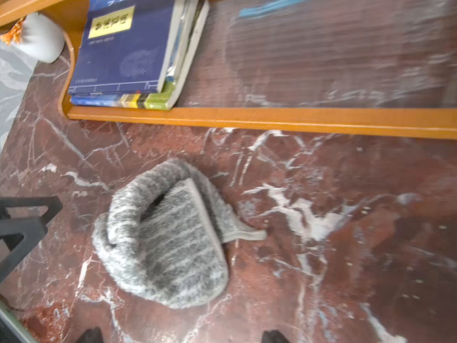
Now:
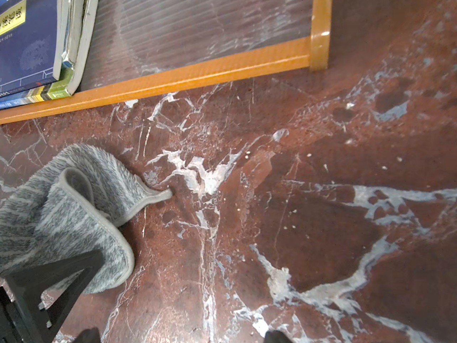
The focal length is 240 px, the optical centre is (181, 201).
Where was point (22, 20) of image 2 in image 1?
[127, 26]
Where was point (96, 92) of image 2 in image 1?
[197, 112]
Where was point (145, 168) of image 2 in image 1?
[241, 197]
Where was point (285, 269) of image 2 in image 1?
[401, 338]
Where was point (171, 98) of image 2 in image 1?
[278, 133]
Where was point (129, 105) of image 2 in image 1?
[228, 130]
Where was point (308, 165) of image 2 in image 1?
[440, 237]
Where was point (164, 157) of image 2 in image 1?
[265, 190]
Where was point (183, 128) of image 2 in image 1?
[289, 166]
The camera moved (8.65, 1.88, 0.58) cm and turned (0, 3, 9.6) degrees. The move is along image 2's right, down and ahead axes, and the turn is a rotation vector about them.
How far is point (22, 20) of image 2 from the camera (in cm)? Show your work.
Same point in image 1: (127, 26)
Lens distortion: small, but non-square pixels can throw off triangulation
Depth ≈ 32.5 cm
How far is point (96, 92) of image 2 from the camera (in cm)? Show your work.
Same point in image 1: (197, 112)
Lens distortion: small, but non-square pixels can throw off triangulation
Depth ≈ 27.4 cm
